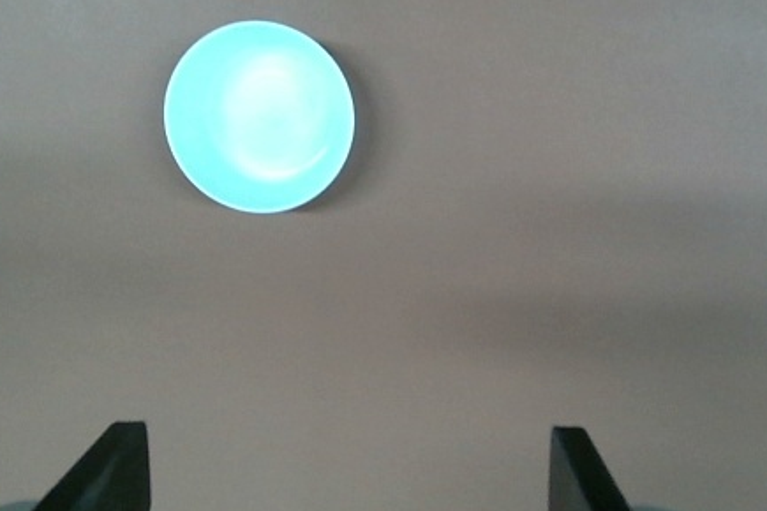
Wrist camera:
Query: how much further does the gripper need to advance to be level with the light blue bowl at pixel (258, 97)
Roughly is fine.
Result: about 0.31 m
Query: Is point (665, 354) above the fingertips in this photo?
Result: yes
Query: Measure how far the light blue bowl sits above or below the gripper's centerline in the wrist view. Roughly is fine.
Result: 0.09 m up
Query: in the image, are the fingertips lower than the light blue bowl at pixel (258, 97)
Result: yes
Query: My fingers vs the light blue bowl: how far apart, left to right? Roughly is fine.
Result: 0.08 m left
